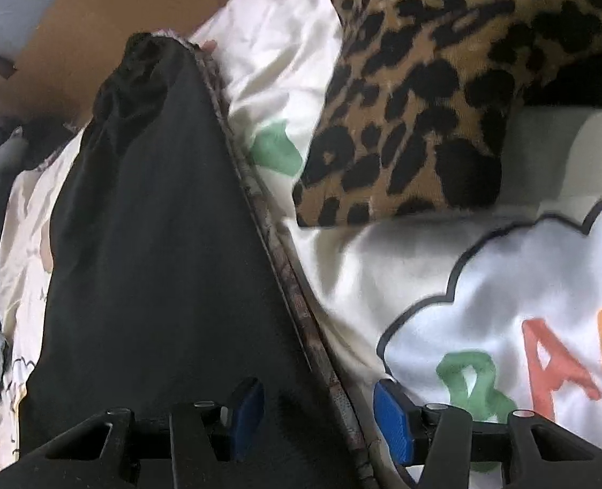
Given the leopard-print pillow @ <464, 64> and the cardboard box @ <115, 16>, the farther one from the lens is the cardboard box.
The nearer to the camera, of the point at <166, 50> and the point at <198, 289>, is the point at <198, 289>.
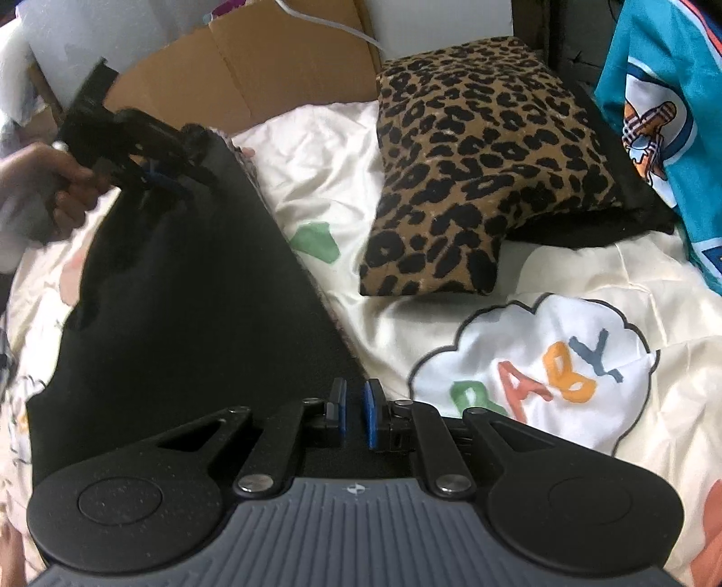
Given the point at <591, 439> and the point at <628, 184>, the farther one from the lens is the point at <628, 184>.
The nearer to the camera, of the point at <453, 95> and the point at <642, 325>, is the point at <642, 325>.
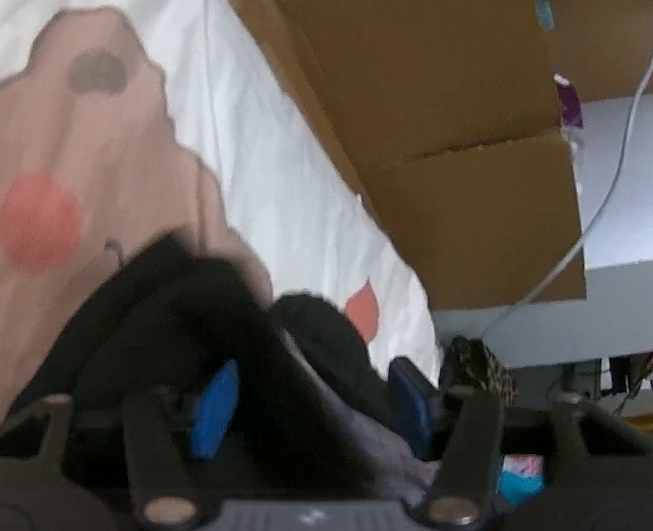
Given the point at <593, 9> and the black fuzzy garment @ <200, 304>, the farther one from the lens is the point at <593, 9>.
The nearer to the camera, of the tall cardboard sheet @ <382, 22> and the point at <14, 357>, is the point at <14, 357>.
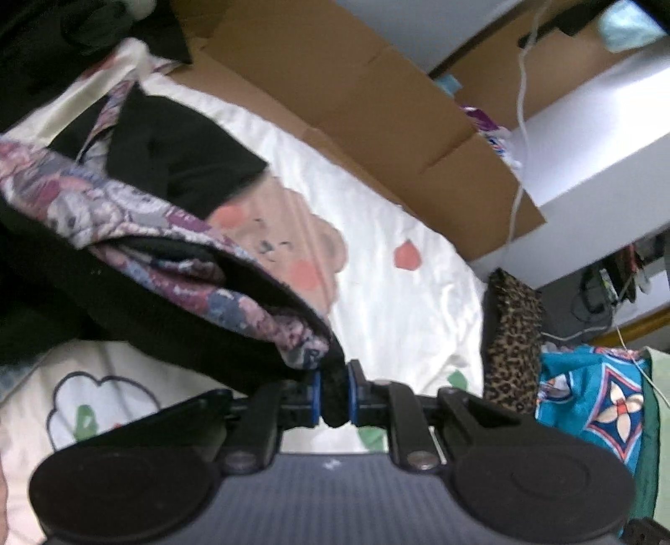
Given the point at <145, 479> and the black garment @ <176, 147>, the farther one from the lens is the black garment @ <176, 147>.
The nearer to the camera, of the point at <458, 420> and the point at <441, 92>, is the point at <458, 420>.
